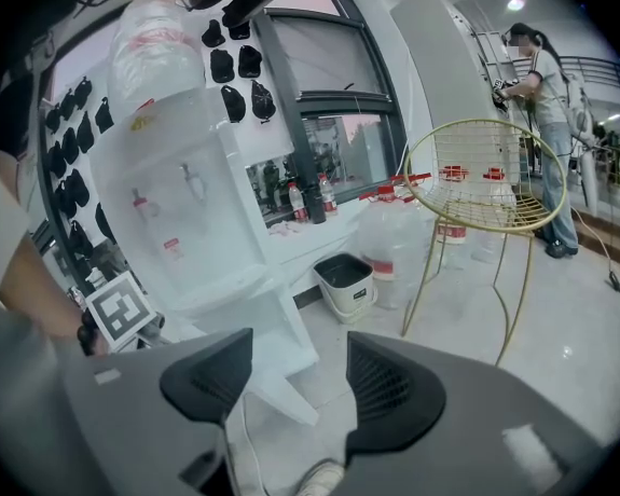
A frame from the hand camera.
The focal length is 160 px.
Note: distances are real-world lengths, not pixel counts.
Straight-line distance, the point at (298, 338) to the point at (369, 314): 36.1 centimeters.
Straight-line distance, the point at (242, 261) to the point at (188, 258): 12.1 centimeters.
Straight-line distance, the point at (329, 189) to the point at (200, 154): 65.1 centimeters.
From the lens, the point at (329, 189) is about 80.8 centimeters away.
